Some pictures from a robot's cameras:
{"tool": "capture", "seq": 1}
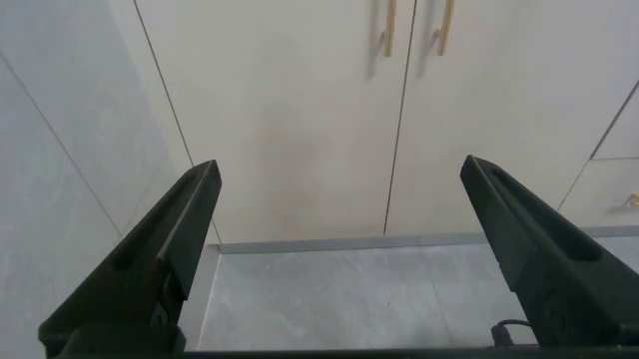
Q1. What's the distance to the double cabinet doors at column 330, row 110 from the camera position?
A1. That's 22.2 inches.

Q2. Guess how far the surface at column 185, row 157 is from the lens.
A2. I'd estimate 23.6 inches.

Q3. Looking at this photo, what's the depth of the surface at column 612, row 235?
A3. 35.8 inches, roughly.

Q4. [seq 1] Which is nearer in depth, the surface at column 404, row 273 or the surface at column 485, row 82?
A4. The surface at column 485, row 82 is the nearer one.

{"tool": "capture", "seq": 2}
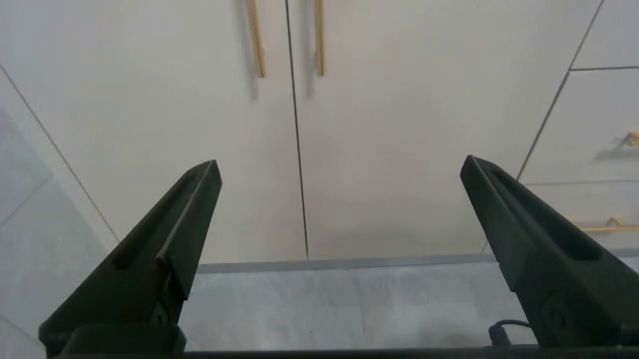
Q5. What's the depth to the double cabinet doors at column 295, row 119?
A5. Depth: 19.6 inches.

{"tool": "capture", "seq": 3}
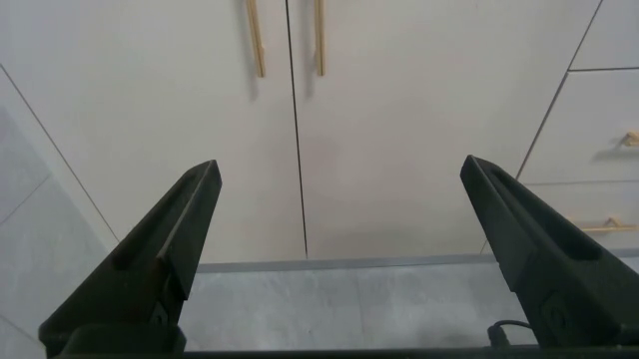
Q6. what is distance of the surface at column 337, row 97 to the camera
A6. It's about 18.9 inches away.

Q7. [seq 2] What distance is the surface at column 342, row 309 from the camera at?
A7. The camera is 29.1 inches from the surface at column 342, row 309.

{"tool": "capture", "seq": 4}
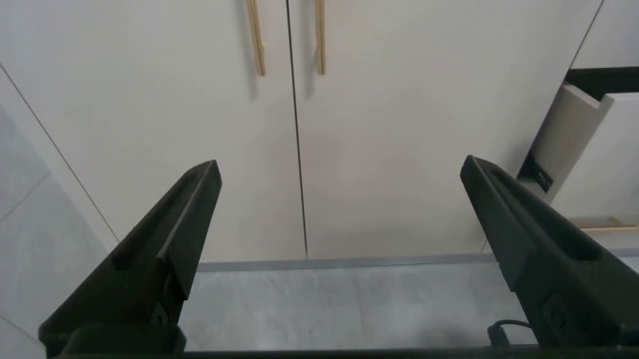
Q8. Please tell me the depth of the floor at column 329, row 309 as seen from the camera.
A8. About 29.0 inches.

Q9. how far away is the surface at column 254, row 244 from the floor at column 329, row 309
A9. Close to 9.1 inches.

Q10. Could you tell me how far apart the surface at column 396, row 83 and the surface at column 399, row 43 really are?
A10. approx 2.2 inches

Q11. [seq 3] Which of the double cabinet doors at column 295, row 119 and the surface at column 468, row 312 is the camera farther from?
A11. Farther: the surface at column 468, row 312

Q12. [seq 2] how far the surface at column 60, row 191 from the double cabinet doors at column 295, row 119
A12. Just about 16.8 inches.

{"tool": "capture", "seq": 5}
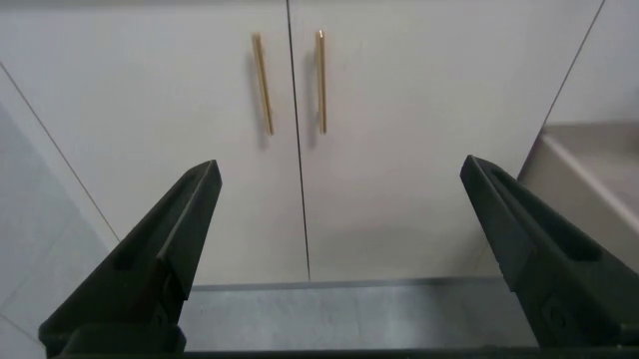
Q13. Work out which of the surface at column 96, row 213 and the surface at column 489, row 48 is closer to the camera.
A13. Pretty sure it's the surface at column 489, row 48.

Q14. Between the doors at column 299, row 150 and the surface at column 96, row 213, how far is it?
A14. Close to 15.8 inches.

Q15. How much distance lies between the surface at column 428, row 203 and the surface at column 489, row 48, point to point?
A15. Around 11.8 inches.

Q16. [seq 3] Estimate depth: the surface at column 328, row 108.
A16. That's 19.4 inches.

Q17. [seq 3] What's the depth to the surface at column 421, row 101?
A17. Approximately 19.4 inches.

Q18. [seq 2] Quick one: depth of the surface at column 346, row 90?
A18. Around 18.7 inches.

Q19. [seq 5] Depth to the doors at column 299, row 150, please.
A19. It's 21.1 inches away.

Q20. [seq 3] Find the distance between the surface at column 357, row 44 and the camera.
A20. Estimated at 17.0 inches.

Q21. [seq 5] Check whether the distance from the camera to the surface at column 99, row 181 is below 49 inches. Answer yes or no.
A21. yes

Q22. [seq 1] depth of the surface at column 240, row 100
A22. The surface at column 240, row 100 sits about 21.2 inches away.

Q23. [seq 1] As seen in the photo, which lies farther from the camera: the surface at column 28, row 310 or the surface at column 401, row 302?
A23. The surface at column 401, row 302 is the more distant one.

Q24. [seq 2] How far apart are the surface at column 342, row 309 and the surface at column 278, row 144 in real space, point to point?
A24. I'd say 16.8 inches.

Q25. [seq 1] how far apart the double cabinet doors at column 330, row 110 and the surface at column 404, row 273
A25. Just about 18.9 inches.

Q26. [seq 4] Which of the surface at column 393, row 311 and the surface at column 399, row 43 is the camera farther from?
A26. Farther: the surface at column 393, row 311

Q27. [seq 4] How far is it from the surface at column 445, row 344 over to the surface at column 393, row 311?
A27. About 4.8 inches, straight-line.

